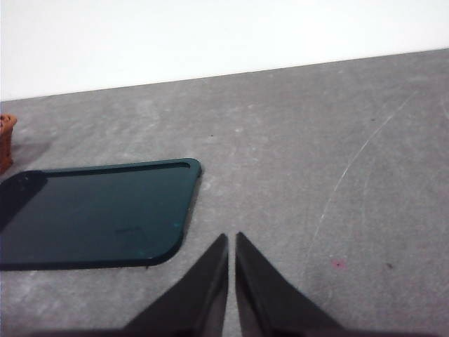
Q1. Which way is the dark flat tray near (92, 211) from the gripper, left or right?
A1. Easy: left.

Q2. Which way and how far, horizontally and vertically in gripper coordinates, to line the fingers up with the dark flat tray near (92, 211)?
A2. Move 150 millimeters left and 98 millimeters down.

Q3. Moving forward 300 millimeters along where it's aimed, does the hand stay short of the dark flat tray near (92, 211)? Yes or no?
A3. No

